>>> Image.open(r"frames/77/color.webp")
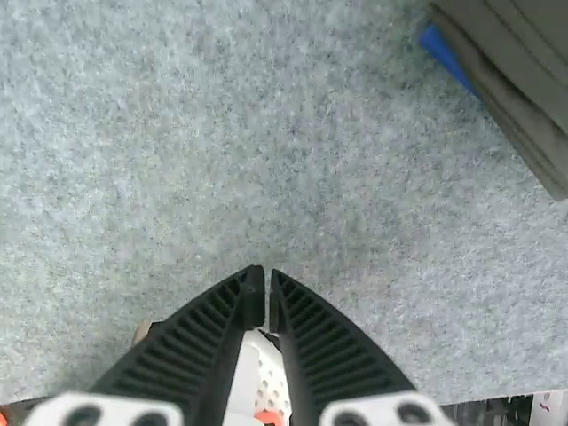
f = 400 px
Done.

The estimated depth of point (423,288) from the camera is 231 mm.
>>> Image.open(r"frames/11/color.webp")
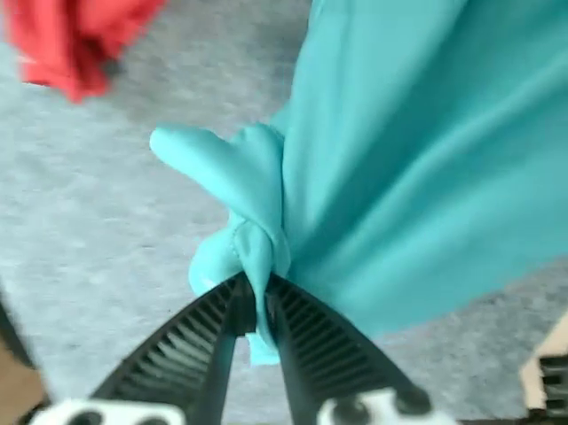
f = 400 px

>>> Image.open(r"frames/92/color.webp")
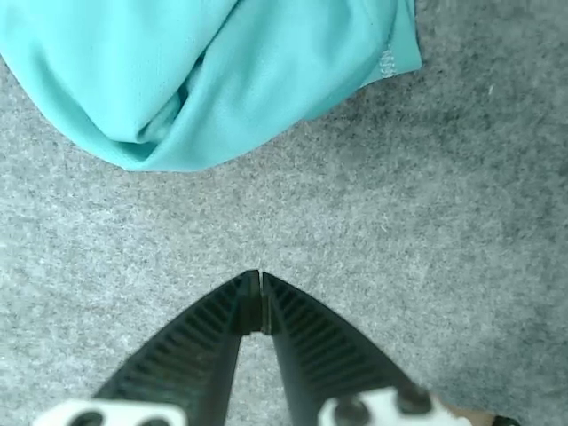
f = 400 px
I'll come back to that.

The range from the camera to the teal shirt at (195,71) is 147 mm.
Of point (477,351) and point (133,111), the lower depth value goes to point (133,111).
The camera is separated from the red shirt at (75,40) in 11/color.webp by 222 mm.
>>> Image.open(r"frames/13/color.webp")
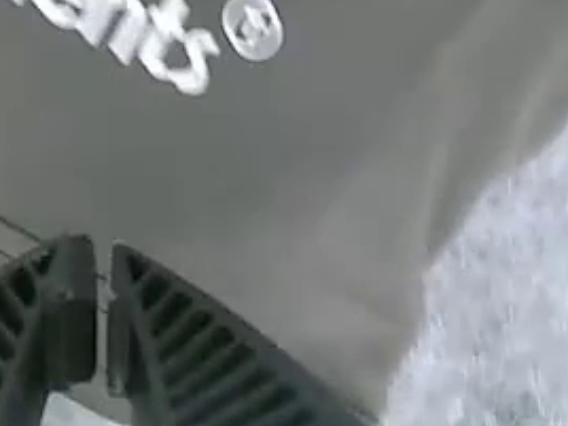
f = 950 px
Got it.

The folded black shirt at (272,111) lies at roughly 222 mm from the camera.
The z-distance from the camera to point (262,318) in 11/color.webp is 123 mm.
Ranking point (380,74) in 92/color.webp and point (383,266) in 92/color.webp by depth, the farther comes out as point (383,266) in 92/color.webp.
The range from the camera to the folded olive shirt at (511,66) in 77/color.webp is 151 mm.
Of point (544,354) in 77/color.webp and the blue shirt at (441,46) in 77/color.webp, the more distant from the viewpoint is point (544,354) in 77/color.webp.
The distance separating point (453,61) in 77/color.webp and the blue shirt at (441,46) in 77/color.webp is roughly 8 mm.
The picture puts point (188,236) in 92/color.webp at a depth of 213 mm.
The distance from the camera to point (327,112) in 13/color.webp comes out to 226 mm.
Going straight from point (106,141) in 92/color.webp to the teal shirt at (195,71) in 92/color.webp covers 43 mm.
